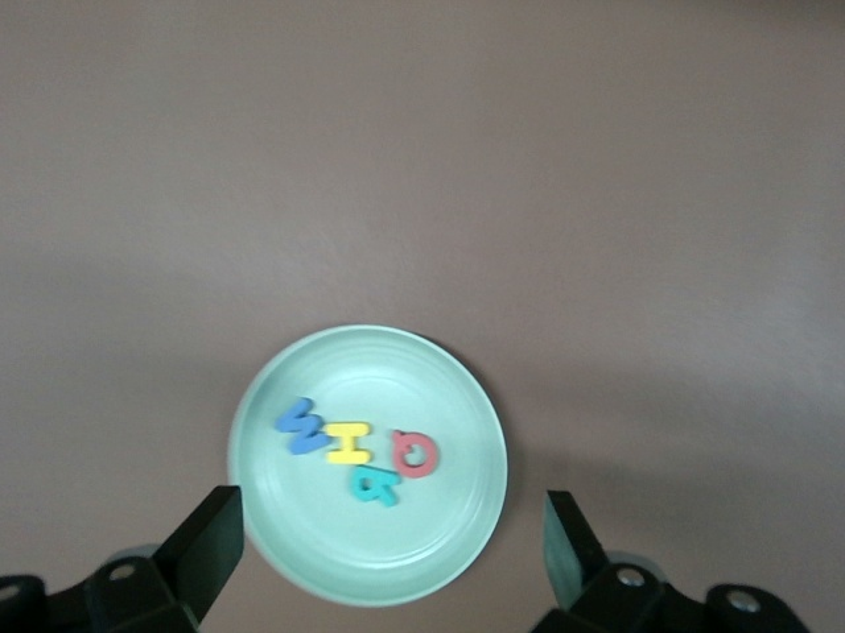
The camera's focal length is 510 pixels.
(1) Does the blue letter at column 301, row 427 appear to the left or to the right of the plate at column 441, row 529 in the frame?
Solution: Left
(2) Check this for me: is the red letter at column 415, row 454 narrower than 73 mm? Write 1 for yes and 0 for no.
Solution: 1
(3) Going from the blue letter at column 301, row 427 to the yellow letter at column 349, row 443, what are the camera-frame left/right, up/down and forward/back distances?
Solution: Right 36 mm / down 11 mm / back 4 mm
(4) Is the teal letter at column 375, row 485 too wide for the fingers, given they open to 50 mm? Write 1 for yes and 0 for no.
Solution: 0
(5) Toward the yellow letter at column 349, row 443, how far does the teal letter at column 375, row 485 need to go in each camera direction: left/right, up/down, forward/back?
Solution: Left 20 mm / up 31 mm / forward 1 mm
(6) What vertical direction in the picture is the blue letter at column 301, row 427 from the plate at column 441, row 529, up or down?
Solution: Up
